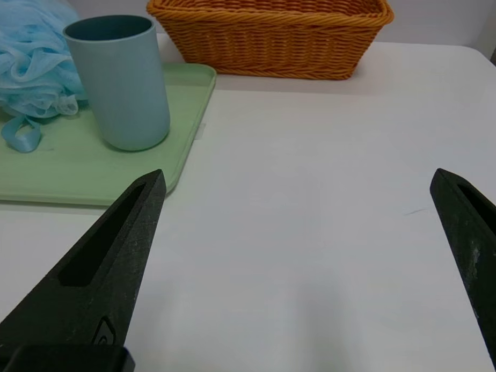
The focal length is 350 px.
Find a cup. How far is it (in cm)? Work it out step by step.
Location: (118, 80)
Opposite edges: (85, 89), (163, 76)
Size in pixels = √((163 - 85)² + (89 - 76)²) = 79 px
Real size ≈ 6.4 cm
Depth = focal length · real size / size in pixels = 350 · 6.4 / 79 = 28.4 cm
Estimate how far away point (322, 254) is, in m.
0.245
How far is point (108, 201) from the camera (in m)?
0.270
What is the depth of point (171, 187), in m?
0.287
